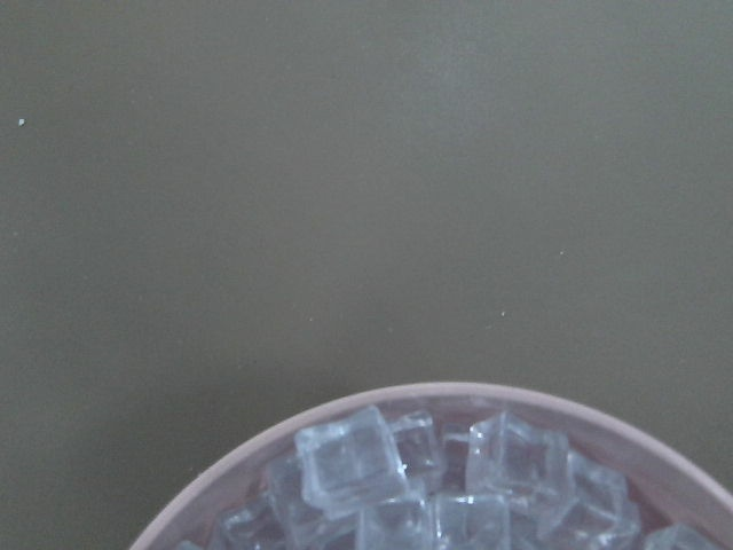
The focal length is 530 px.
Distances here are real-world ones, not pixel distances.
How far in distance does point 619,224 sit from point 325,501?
0.622 ft

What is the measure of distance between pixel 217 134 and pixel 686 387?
253 mm

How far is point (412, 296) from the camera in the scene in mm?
249

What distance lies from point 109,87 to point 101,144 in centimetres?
3.3

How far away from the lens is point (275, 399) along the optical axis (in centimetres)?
23.6

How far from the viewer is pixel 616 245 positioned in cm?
25.6

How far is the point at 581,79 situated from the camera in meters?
0.280

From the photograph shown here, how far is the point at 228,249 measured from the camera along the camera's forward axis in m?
0.254

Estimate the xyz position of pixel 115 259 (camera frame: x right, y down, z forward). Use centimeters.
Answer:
(-11.9, -0.9, 25.2)

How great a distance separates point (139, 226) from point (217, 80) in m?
0.087

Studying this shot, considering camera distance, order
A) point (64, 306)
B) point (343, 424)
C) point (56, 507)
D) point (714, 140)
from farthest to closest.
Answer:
1. point (714, 140)
2. point (64, 306)
3. point (56, 507)
4. point (343, 424)

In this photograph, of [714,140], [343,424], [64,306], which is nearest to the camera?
[343,424]

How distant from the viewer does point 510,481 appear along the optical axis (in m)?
0.176

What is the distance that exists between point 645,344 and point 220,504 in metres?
0.194

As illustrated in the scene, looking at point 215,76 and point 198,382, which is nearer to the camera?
point 198,382

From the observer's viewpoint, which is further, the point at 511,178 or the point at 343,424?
the point at 511,178

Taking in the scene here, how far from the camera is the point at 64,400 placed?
23.5 centimetres

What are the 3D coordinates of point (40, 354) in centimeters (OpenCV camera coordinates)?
(-14.8, 3.5, 24.0)

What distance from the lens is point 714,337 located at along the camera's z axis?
244mm

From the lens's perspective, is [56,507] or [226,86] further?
[226,86]

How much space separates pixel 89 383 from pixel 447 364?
16.0 cm

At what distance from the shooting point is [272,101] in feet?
0.902

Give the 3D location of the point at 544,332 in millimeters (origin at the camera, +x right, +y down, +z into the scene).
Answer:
(81, 25, 245)
